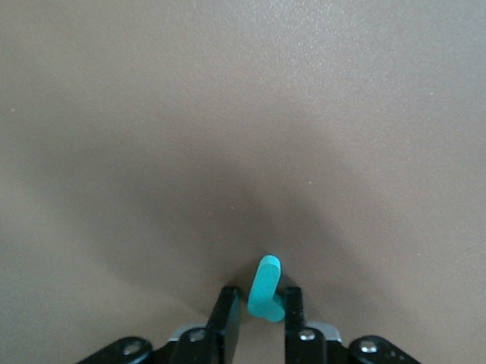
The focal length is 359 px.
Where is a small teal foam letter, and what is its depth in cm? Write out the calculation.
Pixel: (267, 287)
Edges: (266, 256), (266, 319)
Size in pixels = 319 - 256 = 63 px
Real size ≈ 2.5 cm
Depth = focal length · real size / size in pixels = 359 · 2.5 / 63 = 14.2 cm
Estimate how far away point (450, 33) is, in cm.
13.8
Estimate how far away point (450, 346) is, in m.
0.165
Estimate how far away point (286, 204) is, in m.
0.149
